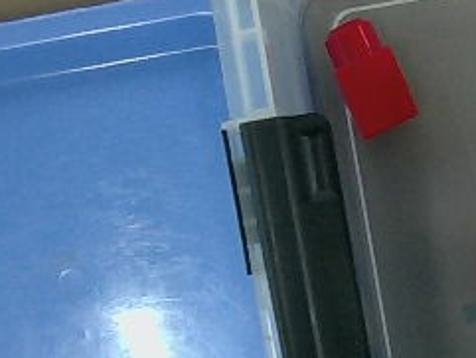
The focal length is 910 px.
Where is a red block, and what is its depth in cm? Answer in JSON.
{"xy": [374, 88], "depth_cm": 45.6}
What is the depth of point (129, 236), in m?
0.49
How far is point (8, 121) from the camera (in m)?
0.49
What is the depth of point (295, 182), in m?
0.32
